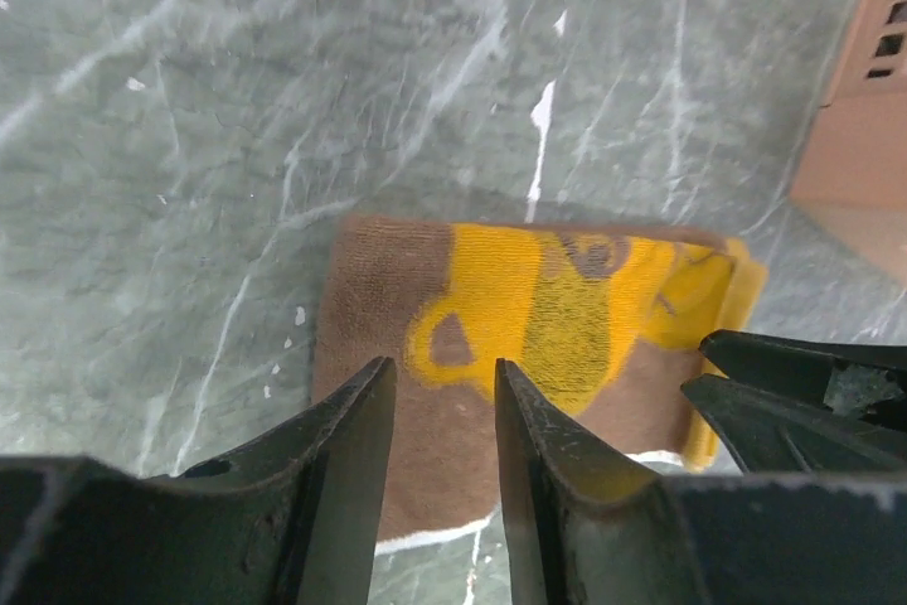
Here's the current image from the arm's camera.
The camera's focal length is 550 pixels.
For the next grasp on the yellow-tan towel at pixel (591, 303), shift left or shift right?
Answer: Right.
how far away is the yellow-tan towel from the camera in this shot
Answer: The depth is 9.5 inches.
